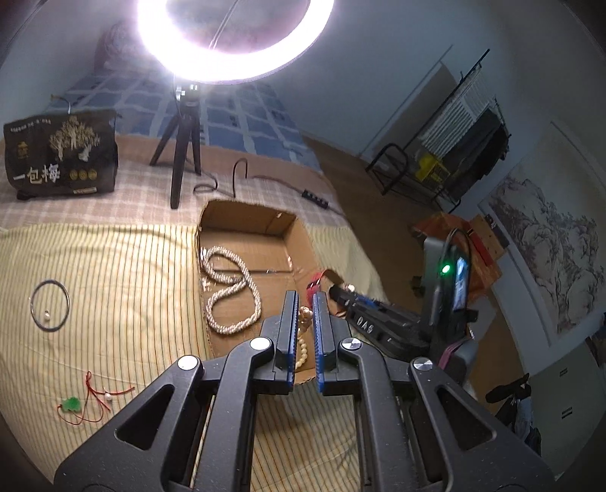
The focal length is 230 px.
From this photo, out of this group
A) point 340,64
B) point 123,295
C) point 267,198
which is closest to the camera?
point 123,295

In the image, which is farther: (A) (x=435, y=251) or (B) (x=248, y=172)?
(B) (x=248, y=172)

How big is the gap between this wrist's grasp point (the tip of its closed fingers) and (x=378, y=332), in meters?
0.080

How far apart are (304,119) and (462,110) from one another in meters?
1.400

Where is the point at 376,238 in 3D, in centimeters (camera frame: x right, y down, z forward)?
(43.9, 0.0, 136.6)

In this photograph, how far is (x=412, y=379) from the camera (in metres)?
0.061

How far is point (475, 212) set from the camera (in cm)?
259.7

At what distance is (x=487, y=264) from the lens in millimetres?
1440

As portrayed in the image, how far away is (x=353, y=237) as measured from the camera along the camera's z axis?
1.829 feet

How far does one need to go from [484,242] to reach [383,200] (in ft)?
3.107

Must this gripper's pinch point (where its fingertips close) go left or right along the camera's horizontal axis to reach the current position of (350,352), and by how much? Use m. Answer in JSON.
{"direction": "right", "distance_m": 0.017}

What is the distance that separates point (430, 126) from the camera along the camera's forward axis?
5.108ft

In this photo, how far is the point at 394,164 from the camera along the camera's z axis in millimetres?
1832

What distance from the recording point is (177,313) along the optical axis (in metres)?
0.258

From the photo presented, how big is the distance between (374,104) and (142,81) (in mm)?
1787

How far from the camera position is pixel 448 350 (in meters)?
0.133

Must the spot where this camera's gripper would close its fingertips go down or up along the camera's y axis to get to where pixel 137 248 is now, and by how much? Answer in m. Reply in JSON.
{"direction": "up", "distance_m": 0.022}

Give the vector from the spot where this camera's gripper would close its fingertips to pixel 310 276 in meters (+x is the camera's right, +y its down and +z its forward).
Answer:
(0.011, 0.023, 0.234)

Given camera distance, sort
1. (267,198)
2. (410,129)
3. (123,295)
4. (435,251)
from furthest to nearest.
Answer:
(410,129), (267,198), (123,295), (435,251)

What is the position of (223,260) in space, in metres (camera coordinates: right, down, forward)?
(-0.120, 0.032, 0.336)

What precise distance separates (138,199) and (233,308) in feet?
0.814

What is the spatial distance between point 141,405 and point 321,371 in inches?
2.43

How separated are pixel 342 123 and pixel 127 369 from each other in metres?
2.098

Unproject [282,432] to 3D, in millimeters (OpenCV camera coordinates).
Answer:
(-27, 246, 220)

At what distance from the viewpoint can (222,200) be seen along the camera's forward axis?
1.089 feet

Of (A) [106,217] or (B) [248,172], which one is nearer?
(A) [106,217]

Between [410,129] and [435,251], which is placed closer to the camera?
[435,251]
